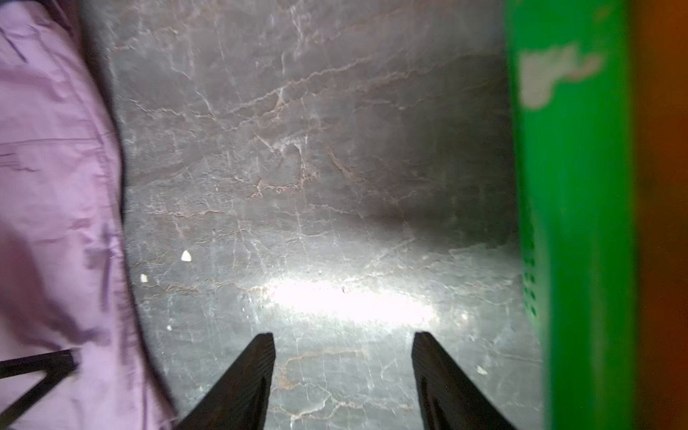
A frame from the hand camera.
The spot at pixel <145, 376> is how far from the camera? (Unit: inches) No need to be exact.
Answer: 9
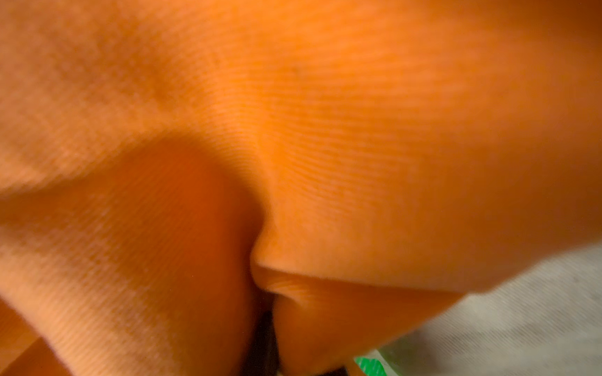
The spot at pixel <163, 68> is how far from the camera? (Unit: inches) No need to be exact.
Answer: 2
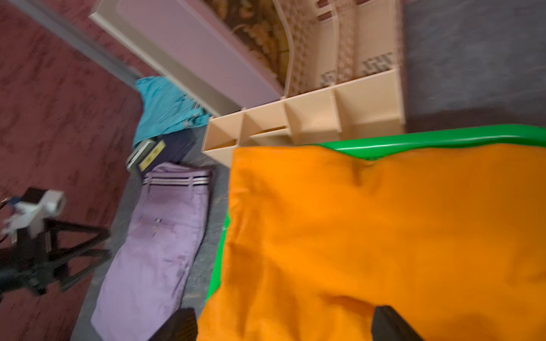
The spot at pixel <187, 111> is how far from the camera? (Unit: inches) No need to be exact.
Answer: 26
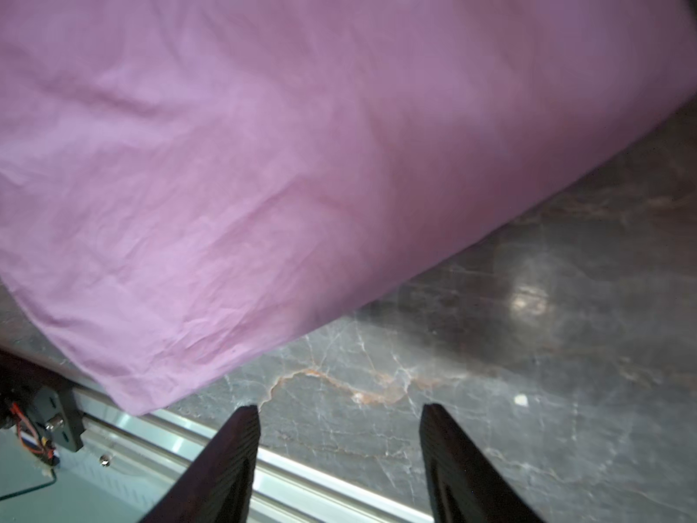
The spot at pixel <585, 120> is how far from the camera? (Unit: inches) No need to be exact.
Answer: 3
